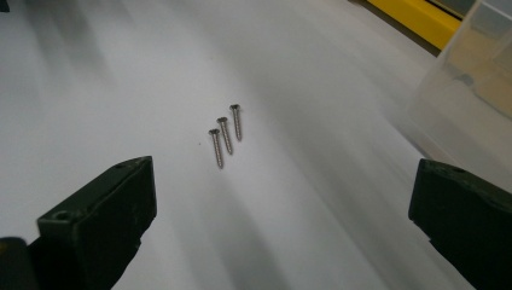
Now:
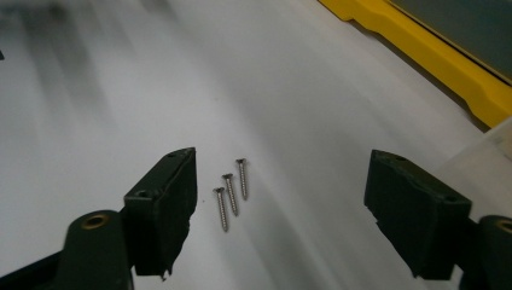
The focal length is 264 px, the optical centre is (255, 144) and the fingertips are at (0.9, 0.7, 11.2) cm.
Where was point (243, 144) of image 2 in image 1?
[237, 94]
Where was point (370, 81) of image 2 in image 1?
[357, 41]
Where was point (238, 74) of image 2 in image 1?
[232, 37]
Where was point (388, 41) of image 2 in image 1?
[374, 7]
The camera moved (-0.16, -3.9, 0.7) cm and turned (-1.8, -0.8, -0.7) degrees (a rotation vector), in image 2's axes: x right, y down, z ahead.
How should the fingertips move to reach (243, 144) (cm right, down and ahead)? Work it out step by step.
Match in image 1: (237, 94)
Lens distortion: small
Corrected for the turn = (237, 94) rotated by (1.8, 0.8, 0.7) degrees = (241, 85)
Parallax in y = 85 - 144 = -59 px
Pixels from centre = 85 - 144 = -59 px
Depth = (focal length * move down - pixels from centre * move ahead) / parallax = (264 * (-3.9) - (-59) * 0.7) / (-59) = (-1029.6 - (-41.3)) / (-59) = -988.3 / (-59) = 16.8 cm
Right of the camera = (x - centre x) * depth / focal length = (243 - 255) * 16.8 / 264 = -0.8 cm
Down from the camera = (y - centre y) * depth / focal length = (144 - 144) * 16.8 / 264 = 0.0 cm
Offset = (right, down, depth) - fingertips = (-0.8, 0.0, 16.8) - (0.9, 0.7, 11.2) = (-1.7, -0.7, 5.6) cm
Between the fingers? no
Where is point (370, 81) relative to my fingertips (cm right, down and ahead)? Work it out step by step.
Match in image 1: (357, 41)
Lens distortion: small
Corrected for the turn = (357, 41) rotated by (1.8, 0.8, 0.7) degrees = (364, 32)
Parallax in y = 32 - 81 = -49 px
Pixels from centre = 32 - 144 = -112 px
Depth = (focal length * move down - pixels from centre * move ahead) / parallax = (264 * (-3.9) - (-112) * 0.7) / (-49) = (-1029.6 - (-78.4)) / (-49) = -951.2 / (-49) = 19.4 cm
Right of the camera = (x - centre x) * depth / focal length = (370 - 255) * 19.4 / 264 = 8.5 cm
Down from the camera = (y - centre y) * depth / focal length = (81 - 144) * 19.4 / 264 = -4.6 cm
Offset = (right, down, depth) - fingertips = (8.5, -4.6, 19.4) - (0.9, 0.7, 11.2) = (7.6, -5.3, 8.2) cm
Between the fingers? no
